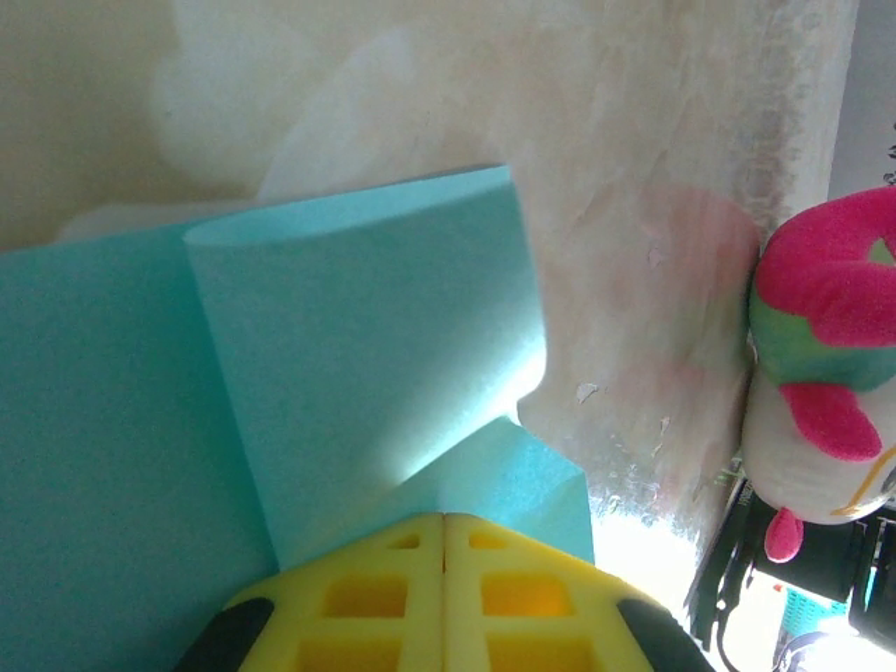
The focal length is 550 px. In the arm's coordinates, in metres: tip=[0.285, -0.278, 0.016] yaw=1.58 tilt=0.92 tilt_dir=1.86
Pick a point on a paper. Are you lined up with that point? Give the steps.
Paper: at (371, 315)
Spot straight below the gripper: (419, 530)
Gap right in the image ≈ -0.015 m
Gap up in the image ≈ 0.041 m
Image right, in the arm's axes = (cos(yaw), sin(yaw)) = (cos(1.58), sin(1.58)) = (-0.009, 1.000)
Image up, in the arm's axes = (-sin(yaw), cos(yaw)) = (-1.000, -0.009)
Move = gap right × image right + gap up × image up = -0.015 × (-0.009, 1.000) + 0.041 × (-1.000, -0.009) = (-0.041, -0.015) m
Target = tip + move = (0.285, -0.278) + (-0.041, -0.015) = (0.244, -0.293) m
Distance to move = √((-0.041)² + (-0.015)²) = 0.044 m
Lined up (within 0.02 m)? 0.044 ≥ 0.02, so no
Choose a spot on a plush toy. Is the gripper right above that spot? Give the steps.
Plush toy: at (819, 423)
Spot straight below the gripper: (419, 530)
Gap right in the image ≈ 0.252 m
Gap up in the image ≈ -0.047 m (measured parallel to the ground, though from here the point appears above the landing spot)
Image right, in the arm's axes = (cos(yaw), sin(yaw)) = (cos(1.58), sin(1.58)) = (-0.009, 1.000)
Image up, in the arm's axes = (-sin(yaw), cos(yaw)) = (-1.000, -0.009)
Move = gap right × image right + gap up × image up = 0.252 × (-0.009, 1.000) + (-0.047) × (-1.000, -0.009) = (0.045, 0.252) m
Target = tip + move = (0.285, -0.278) + (0.045, 0.252) = (0.330, -0.026) m
Distance to move = √(0.045² + 0.252²) = 0.256 m
Lined up (within 0.02 m)? 0.256 ≥ 0.02, so no
